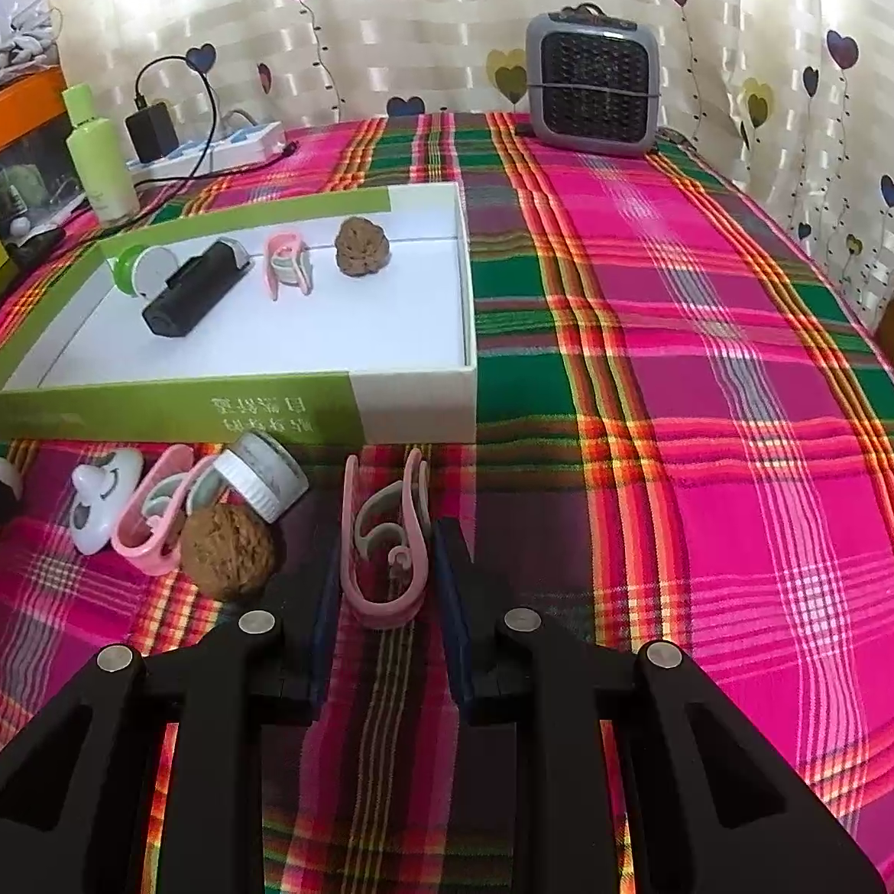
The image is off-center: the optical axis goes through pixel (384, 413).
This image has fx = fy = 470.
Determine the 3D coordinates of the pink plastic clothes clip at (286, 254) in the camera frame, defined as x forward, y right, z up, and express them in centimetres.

[23.9, -5.1, 8.5]

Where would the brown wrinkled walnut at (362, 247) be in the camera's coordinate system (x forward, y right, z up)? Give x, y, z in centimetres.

[21.8, -0.9, 8.0]

